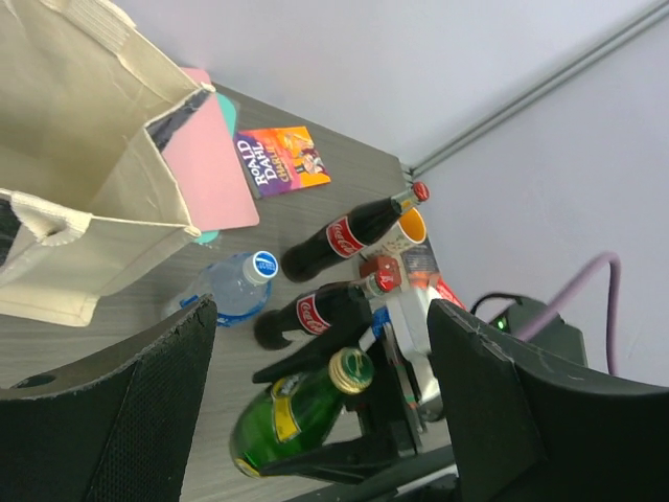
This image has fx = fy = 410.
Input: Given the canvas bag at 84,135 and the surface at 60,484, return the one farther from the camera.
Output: canvas bag at 84,135
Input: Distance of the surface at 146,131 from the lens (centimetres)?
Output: 26.9
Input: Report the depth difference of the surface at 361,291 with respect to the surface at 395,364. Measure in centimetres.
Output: 20.7
